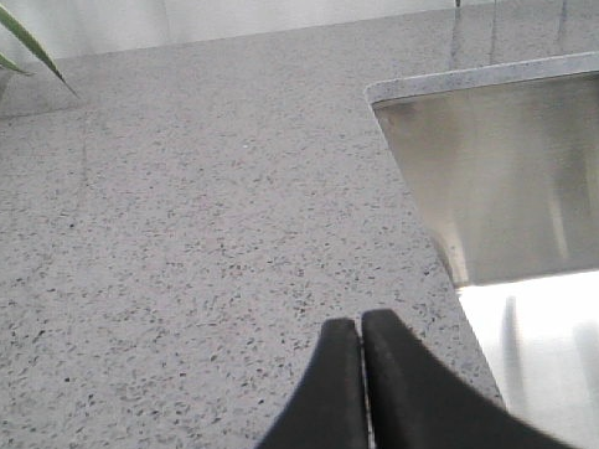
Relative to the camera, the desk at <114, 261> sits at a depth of 0.287m.
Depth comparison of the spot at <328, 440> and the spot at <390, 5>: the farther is the spot at <390, 5>.
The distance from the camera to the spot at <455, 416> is 0.076m.
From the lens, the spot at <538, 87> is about 0.448m away.
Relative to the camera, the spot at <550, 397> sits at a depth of 0.429m.
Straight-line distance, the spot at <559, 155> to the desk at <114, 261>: 0.350m.
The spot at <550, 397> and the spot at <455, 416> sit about 0.398m from each other.
